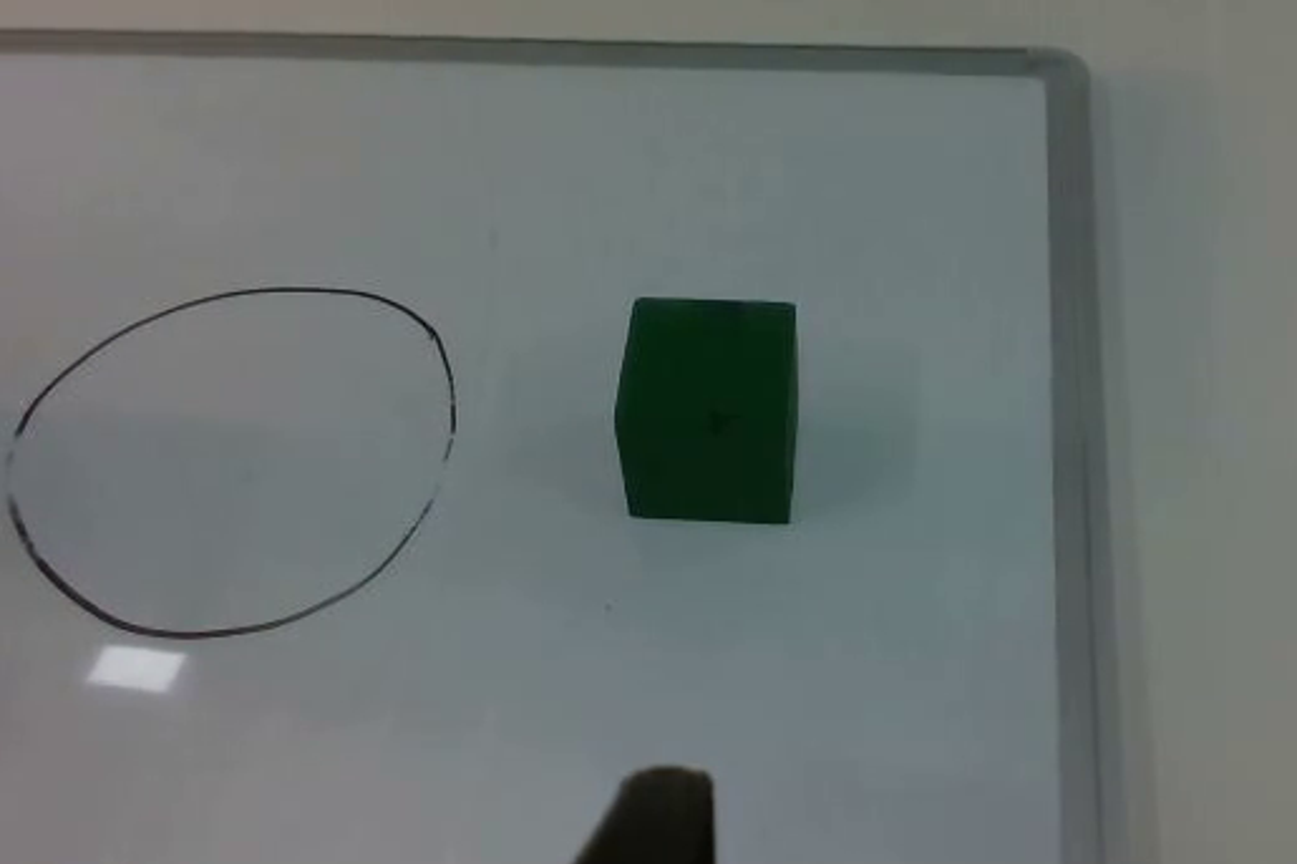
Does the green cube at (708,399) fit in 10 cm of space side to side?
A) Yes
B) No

A) Yes

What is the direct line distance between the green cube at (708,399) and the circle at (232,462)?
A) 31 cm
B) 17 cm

B) 17 cm

